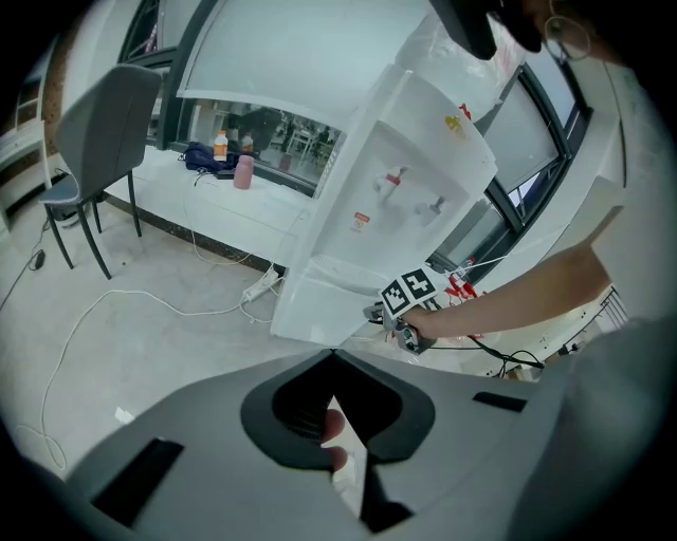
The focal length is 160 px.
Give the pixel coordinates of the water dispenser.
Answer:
(407, 181)

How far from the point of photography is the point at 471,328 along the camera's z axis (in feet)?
0.720

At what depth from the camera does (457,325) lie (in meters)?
0.237

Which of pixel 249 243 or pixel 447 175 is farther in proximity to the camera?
pixel 249 243

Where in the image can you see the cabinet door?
[315, 305]

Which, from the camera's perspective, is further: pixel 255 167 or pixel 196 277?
pixel 255 167

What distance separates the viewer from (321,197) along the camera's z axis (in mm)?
267

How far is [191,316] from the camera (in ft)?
1.669

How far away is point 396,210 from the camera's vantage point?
307 mm

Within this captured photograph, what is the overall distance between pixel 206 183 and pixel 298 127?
0.584 metres

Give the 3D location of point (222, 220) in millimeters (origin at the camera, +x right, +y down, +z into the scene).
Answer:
(-529, -236, 638)

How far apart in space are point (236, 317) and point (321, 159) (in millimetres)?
957

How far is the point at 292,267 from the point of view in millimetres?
373

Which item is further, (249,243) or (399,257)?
(249,243)

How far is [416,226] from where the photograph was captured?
32.8 centimetres

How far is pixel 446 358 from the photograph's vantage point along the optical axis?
92.5cm

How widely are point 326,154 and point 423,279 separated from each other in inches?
36.02

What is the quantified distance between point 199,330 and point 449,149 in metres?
0.898

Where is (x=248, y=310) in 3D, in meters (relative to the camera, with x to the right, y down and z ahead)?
(-0.389, 0.175, 0.645)
